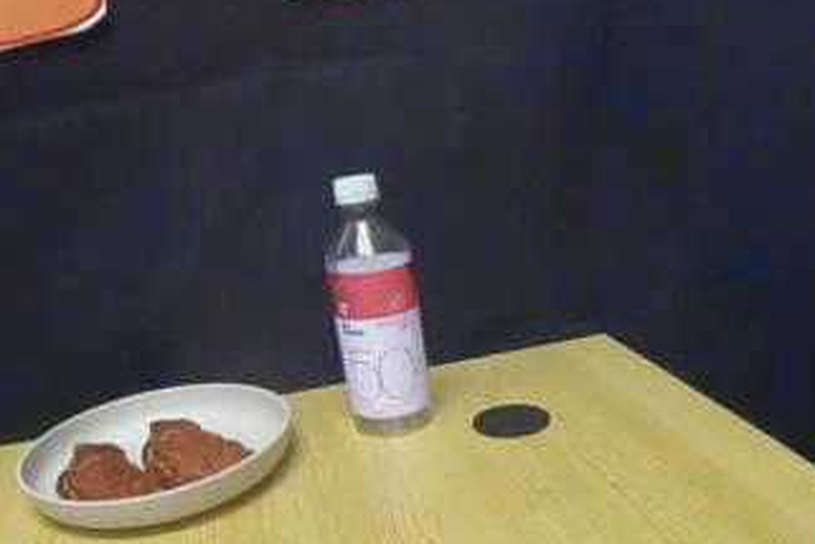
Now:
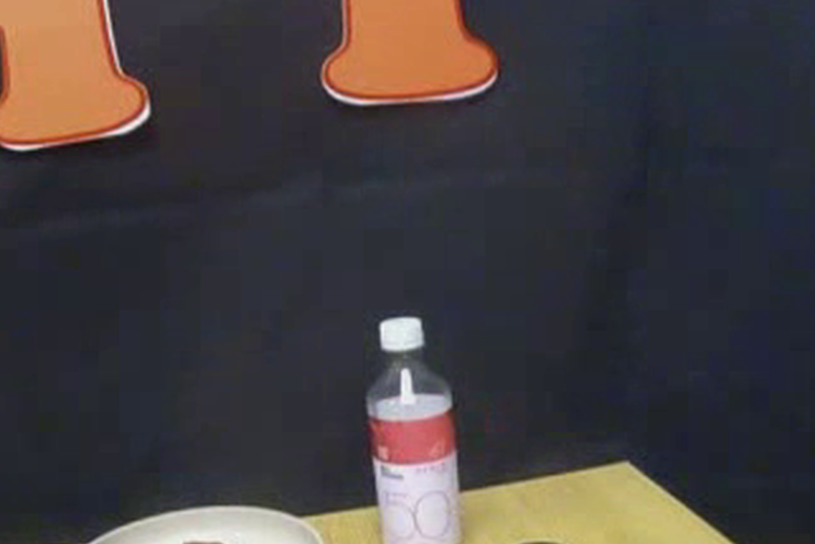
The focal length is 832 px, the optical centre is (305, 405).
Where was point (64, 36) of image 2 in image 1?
out of view
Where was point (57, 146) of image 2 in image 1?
[17, 47]
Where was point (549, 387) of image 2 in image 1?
[517, 257]
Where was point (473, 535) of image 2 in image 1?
[443, 400]
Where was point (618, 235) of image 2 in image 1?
[581, 113]
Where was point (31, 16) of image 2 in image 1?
out of view
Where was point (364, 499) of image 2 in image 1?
[333, 373]
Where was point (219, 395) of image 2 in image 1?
[187, 284]
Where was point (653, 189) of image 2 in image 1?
[614, 68]
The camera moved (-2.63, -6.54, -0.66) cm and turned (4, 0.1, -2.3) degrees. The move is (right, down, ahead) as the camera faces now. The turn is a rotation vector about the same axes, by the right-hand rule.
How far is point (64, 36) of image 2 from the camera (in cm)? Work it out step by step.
Same point in image 1: out of view, so can't triangulate
Depth ≈ 63.8 cm
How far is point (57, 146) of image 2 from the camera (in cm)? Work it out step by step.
Same point in image 1: (17, 47)
Lens distortion: too large to triangulate
Depth ≈ 66.8 cm
